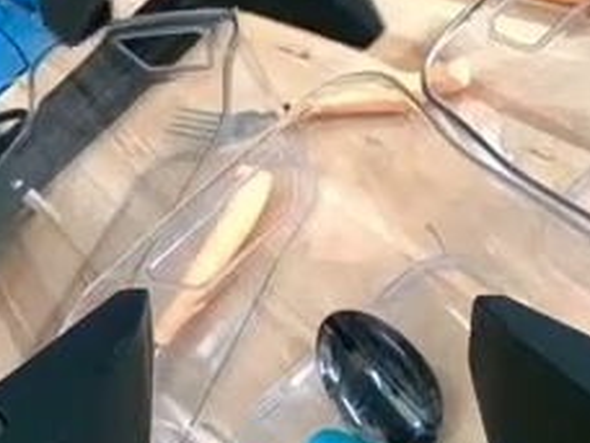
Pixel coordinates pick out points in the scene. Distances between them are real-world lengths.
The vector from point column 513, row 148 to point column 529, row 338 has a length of 33.7 cm.
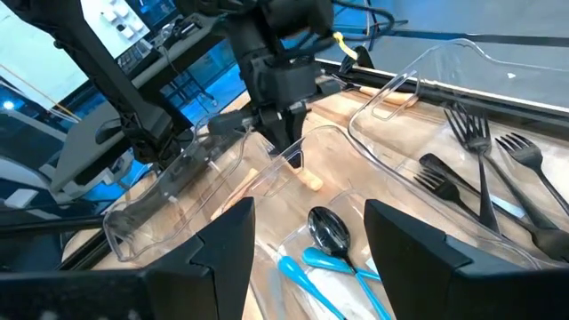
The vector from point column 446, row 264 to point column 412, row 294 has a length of 1.8 cm.
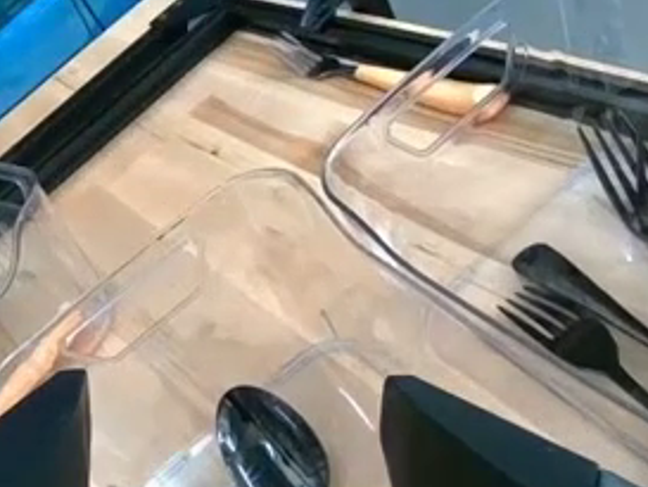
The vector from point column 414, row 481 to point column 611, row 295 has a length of 28.8 cm.
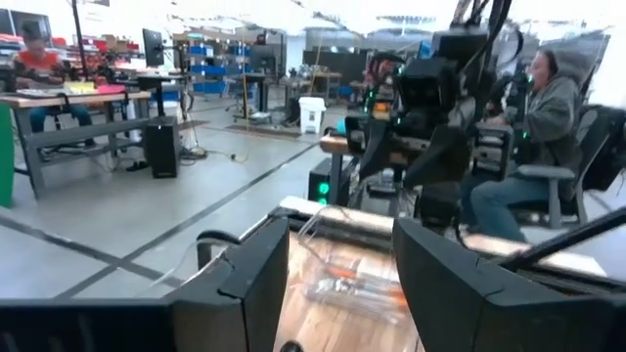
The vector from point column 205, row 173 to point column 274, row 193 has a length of 96.7 cm.
